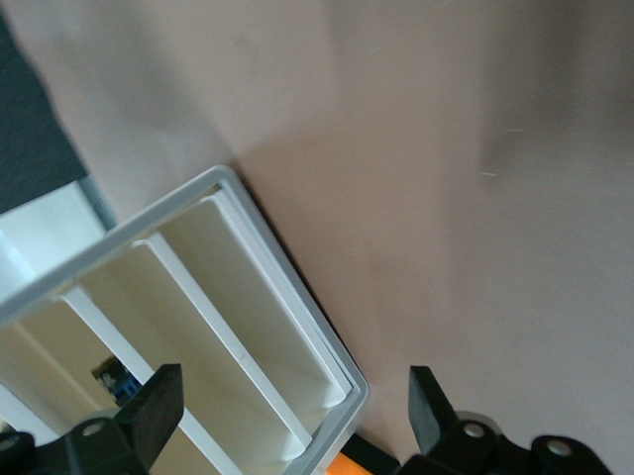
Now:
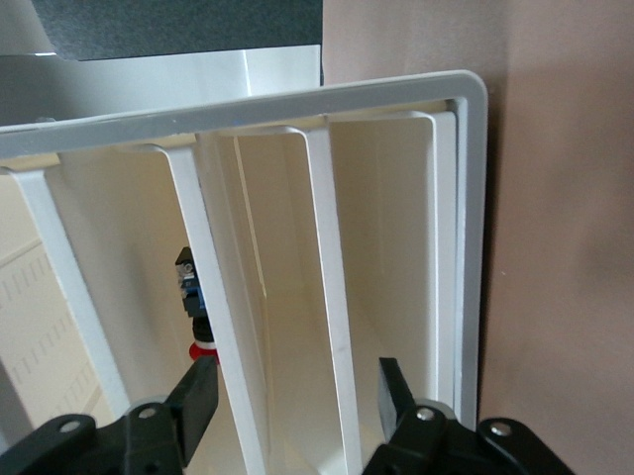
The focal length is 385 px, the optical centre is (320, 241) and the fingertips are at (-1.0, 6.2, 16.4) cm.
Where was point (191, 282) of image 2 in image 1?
[115, 385]
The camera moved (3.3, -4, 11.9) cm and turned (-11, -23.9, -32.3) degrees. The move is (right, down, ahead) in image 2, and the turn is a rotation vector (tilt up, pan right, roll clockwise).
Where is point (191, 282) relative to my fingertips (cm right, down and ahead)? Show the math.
Same point in image 1: (115, 385)
Lens distortion: small
Without the rotation = (115, 385) rotated by (11, 23.9, 32.3) degrees = (270, 226)
Shift in x = 270 - 191 = 79 px
Pixels from centre = 270 - 320 = -50 px
Depth = (focal length × move right - pixels from centre × move ahead) / shift = (385 × 3.3 - (-50) × 11.9) / 79 = (1270.5 - (-595)) / 79 = 1865.5 / 79 = 23.6 cm
Right of the camera = (x - centre x) × depth / focal length = (191 - 320) × 23.6 / 385 = -7.9 cm
Down from the camera = (y - centre y) × depth / focal length = (282 - 241) × 23.6 / 385 = 2.5 cm
Offset = (right, down, depth) - fingertips = (-7.9, 2.5, 23.6) - (-1.0, 6.2, 16.4) = (-6.9, -3.7, 7.2) cm
Between the fingers? no
